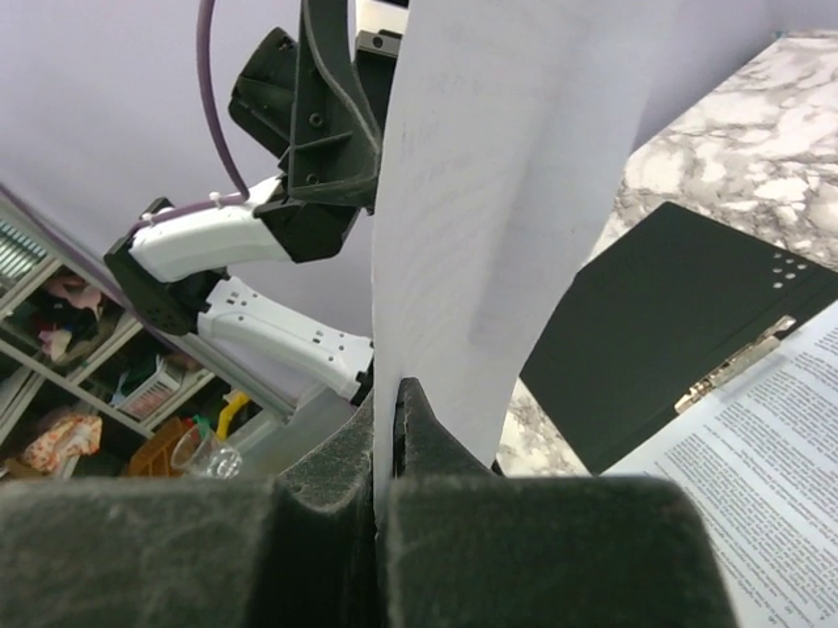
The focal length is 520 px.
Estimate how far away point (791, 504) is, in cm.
39.1
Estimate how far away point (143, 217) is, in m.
0.52
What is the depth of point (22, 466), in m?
2.06
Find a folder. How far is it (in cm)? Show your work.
Pixel: (688, 300)
Endpoints: (544, 411), (762, 241)
Span in the image = √((762 − 544)² + (411 − 241)²) = 276 px
True span ≈ 30.6 cm
Depth = focal length × true span ÷ span in the image = 520 × 30.6 ÷ 276 = 57.7 cm
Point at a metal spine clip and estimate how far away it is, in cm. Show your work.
Pixel: (766, 340)
Endpoints: (676, 411), (795, 320)
Span in the image = √((795 − 676)² + (411 − 320)²) = 150 px
True span ≈ 13.8 cm
Depth = focal length × true span ÷ span in the image = 520 × 13.8 ÷ 150 = 47.8 cm
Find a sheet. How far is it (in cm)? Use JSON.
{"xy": [752, 452], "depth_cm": 42.9}
